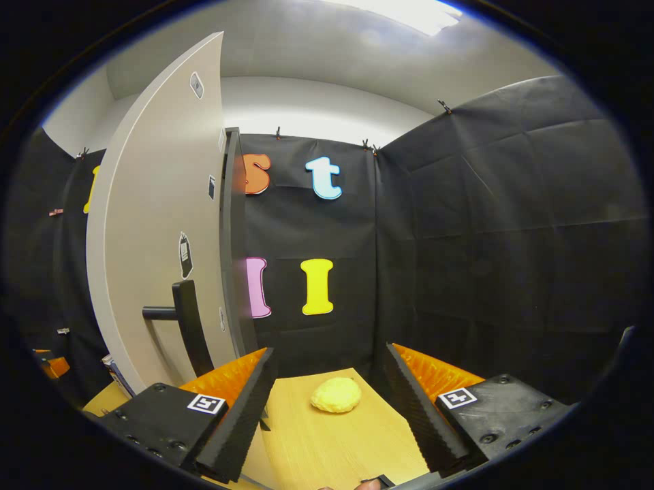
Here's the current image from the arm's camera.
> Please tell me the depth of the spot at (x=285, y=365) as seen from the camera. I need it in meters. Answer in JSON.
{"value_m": 0.875}
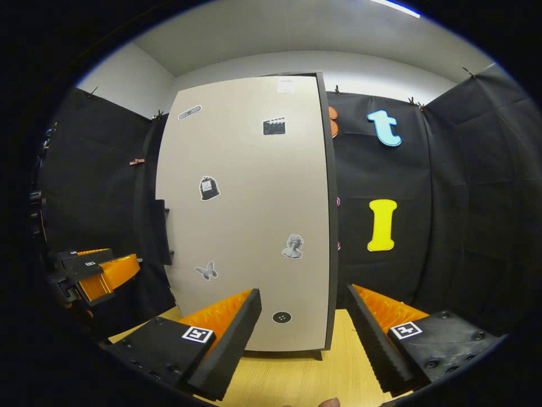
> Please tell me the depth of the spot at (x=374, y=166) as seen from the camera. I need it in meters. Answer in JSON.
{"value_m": 0.731}
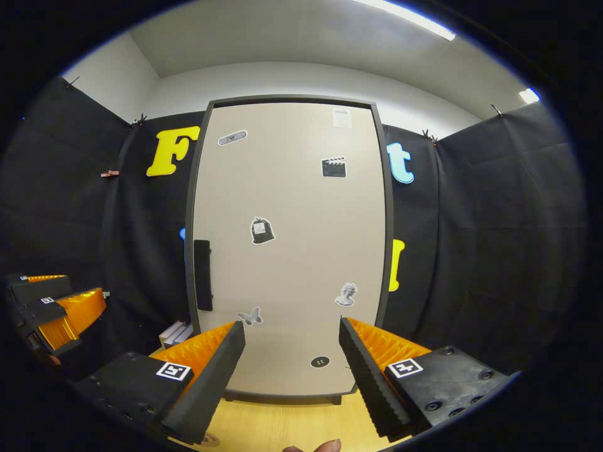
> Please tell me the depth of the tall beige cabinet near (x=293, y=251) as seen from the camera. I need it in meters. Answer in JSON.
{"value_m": 0.321}
